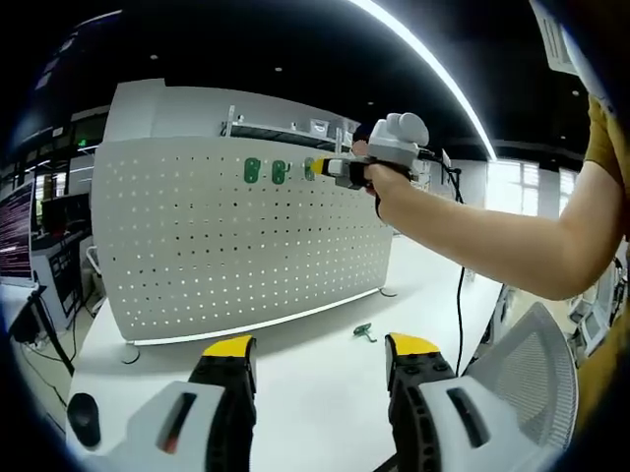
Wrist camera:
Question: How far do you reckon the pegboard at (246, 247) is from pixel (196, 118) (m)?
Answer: 2.799 m.

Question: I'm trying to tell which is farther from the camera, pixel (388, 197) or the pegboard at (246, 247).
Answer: The pegboard at (246, 247).

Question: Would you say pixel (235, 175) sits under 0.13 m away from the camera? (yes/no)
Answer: No.

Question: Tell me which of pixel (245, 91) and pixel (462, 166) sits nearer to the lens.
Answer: Pixel (245, 91).

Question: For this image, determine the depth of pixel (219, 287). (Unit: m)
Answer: 0.339 m.

